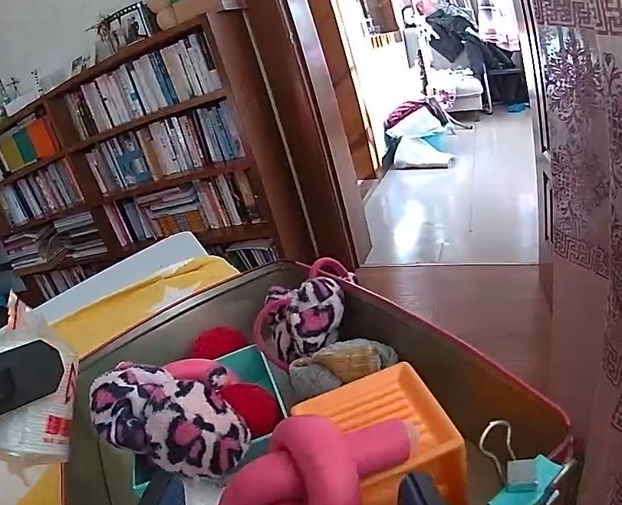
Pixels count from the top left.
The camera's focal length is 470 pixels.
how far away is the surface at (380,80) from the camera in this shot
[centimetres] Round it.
337 cm

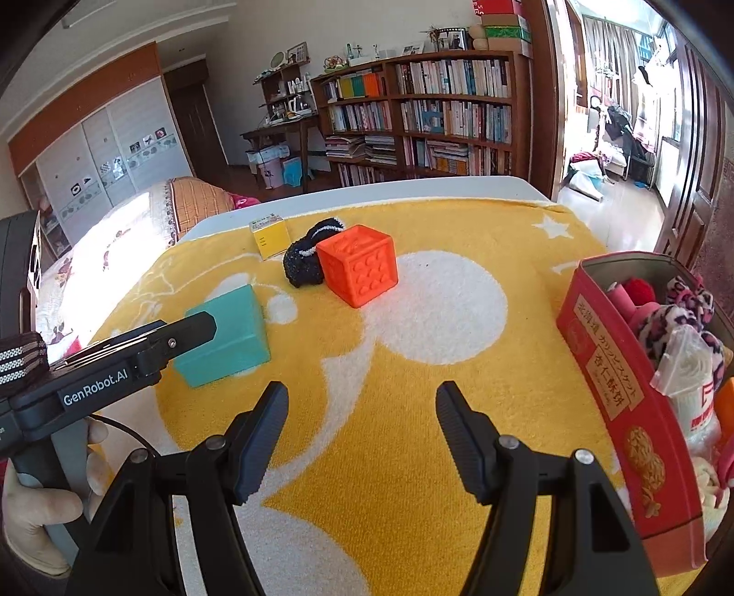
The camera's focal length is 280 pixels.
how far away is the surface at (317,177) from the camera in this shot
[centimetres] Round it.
275 cm

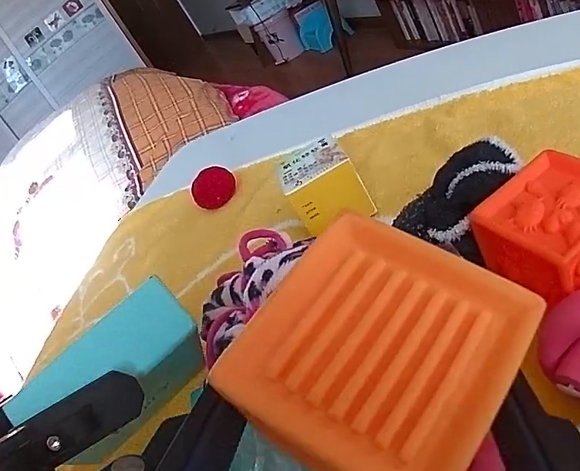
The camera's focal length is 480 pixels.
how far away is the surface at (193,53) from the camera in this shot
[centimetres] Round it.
459 cm

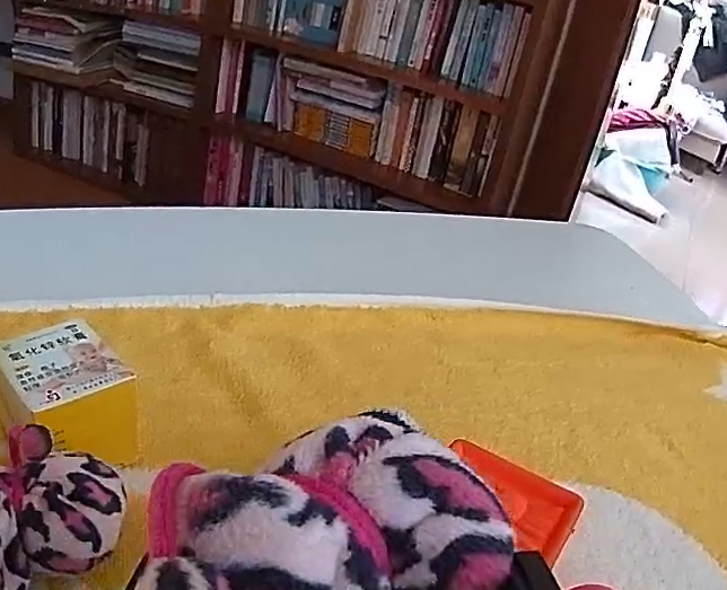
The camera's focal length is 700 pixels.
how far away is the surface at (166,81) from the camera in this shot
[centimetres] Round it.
184 cm

